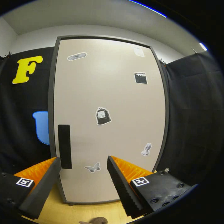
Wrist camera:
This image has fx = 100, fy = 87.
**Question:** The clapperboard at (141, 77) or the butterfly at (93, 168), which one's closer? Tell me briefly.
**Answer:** The butterfly sits closer.

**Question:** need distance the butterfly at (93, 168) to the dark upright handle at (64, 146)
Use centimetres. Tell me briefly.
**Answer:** ~11.9 cm

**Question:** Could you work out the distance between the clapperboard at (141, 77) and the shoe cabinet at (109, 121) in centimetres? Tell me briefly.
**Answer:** I get 18.8 cm.

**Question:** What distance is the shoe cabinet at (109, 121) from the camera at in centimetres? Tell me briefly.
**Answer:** Close to 27.5 cm.

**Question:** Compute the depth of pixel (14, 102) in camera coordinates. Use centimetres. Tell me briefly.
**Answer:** The camera is 54.4 cm from pixel (14, 102).

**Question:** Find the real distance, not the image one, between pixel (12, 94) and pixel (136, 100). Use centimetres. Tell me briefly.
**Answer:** About 92.9 cm, straight-line.

